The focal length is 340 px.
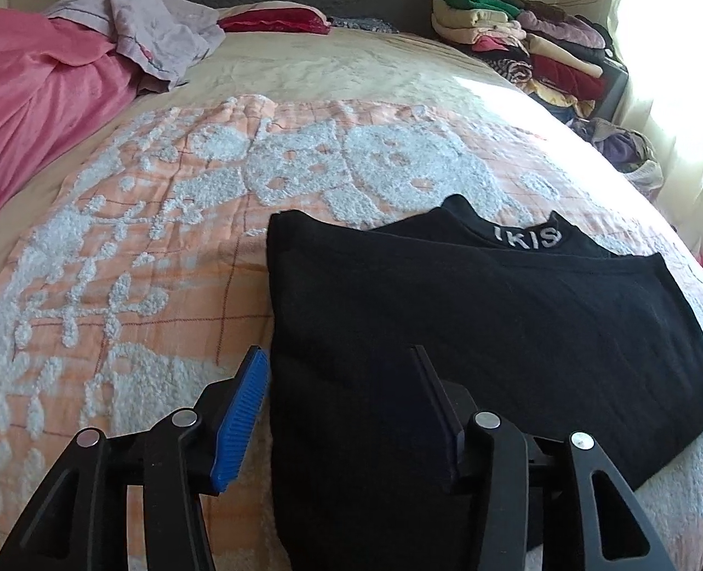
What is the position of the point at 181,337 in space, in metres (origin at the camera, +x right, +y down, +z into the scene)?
(-0.098, 0.031, 0.178)

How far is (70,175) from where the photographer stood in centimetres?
27.3

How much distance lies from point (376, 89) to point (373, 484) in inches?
24.98

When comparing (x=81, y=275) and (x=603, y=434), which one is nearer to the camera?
(x=603, y=434)

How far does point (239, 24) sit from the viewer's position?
3.226 ft

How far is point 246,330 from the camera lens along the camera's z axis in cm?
19.0

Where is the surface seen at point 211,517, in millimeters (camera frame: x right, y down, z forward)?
(-63, 109, 120)

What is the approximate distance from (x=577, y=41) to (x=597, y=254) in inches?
68.32

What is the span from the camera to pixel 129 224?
23.8 cm

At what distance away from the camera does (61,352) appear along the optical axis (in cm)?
15.1

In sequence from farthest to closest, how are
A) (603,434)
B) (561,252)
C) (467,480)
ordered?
1. (561,252)
2. (603,434)
3. (467,480)

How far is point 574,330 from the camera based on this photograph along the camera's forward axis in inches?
7.95

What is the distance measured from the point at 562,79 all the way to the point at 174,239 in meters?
1.832

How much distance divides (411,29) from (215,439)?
202.8 cm

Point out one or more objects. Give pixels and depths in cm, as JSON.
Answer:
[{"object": "black garment", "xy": [472, 341], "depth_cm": 17.8}, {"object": "lilac garment", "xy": [154, 28], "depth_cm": 47.6}]

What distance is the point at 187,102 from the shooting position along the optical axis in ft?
1.441

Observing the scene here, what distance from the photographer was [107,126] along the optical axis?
37.5cm

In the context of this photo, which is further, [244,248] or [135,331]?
[244,248]
